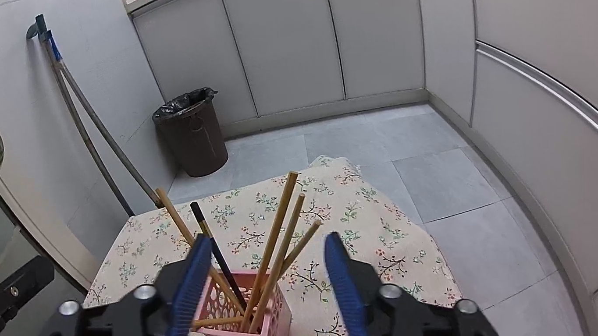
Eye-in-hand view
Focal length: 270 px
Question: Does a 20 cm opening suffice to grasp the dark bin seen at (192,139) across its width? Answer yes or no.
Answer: No

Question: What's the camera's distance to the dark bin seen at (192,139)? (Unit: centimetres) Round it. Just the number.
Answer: 100

